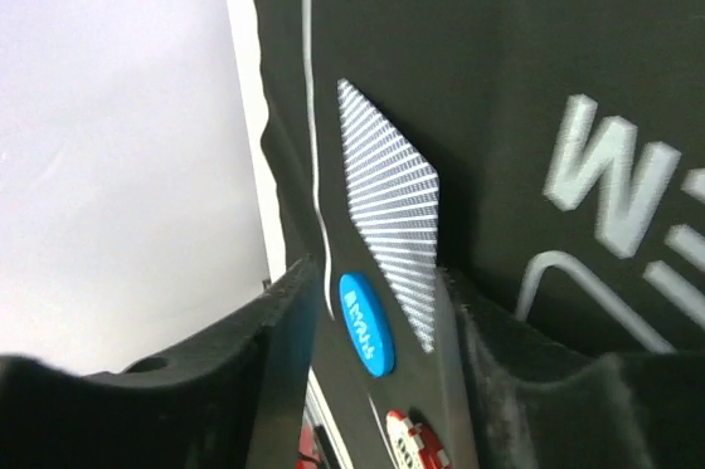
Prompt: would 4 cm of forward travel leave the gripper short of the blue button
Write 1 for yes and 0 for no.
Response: 0

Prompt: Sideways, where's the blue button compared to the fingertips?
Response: Left: 0.8 cm.

